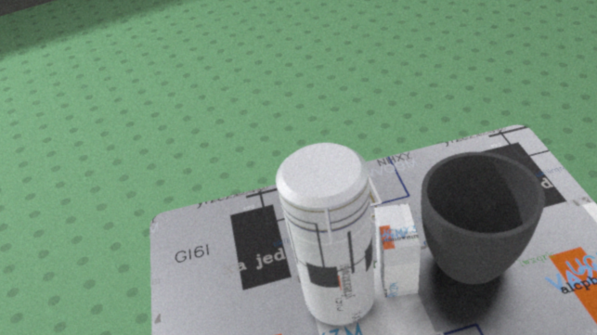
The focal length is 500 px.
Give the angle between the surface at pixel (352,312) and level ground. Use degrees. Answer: 90
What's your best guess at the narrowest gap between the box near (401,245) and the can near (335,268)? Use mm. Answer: 7
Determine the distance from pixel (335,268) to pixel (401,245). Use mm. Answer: 52
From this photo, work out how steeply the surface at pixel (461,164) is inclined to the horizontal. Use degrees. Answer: 89
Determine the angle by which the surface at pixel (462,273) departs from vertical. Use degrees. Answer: 16
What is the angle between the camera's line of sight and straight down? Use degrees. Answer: 48
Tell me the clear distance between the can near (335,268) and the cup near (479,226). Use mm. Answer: 41
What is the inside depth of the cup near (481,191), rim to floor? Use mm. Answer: 71
